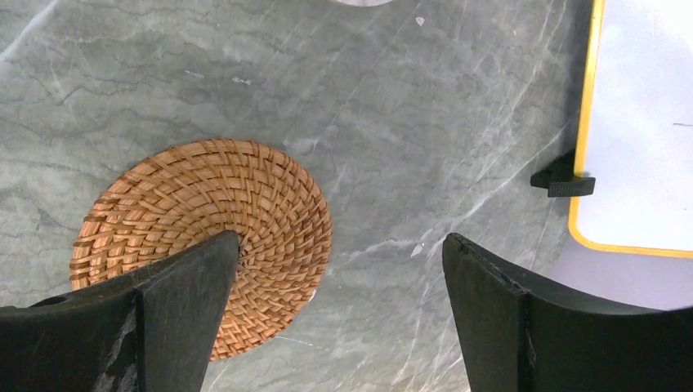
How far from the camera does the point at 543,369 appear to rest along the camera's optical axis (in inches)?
2.78

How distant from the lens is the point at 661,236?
258mm

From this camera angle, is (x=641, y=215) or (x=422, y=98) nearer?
(x=422, y=98)

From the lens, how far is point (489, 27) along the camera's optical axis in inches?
7.93

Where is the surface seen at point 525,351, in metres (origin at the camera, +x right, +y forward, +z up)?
(0.038, 0.077, -0.035)

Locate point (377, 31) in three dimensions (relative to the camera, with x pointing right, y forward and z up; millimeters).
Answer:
(11, 165, 76)

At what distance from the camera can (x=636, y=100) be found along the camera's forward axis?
0.740 ft

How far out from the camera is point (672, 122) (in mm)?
224

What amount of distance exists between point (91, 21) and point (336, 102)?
0.094 meters

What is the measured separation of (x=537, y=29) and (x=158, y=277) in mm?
248

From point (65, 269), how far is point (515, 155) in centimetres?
26.1

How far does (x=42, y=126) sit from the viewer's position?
4.45 inches

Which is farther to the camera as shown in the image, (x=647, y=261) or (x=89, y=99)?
(x=647, y=261)

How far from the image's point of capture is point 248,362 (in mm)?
187

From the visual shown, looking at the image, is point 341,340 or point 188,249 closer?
point 188,249

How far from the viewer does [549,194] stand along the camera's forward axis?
260mm

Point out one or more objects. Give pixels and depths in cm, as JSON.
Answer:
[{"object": "whiteboard", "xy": [646, 122], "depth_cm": 23.0}, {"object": "woven coaster", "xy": [237, 196], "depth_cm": 14.7}]

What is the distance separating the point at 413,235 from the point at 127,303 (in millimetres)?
170
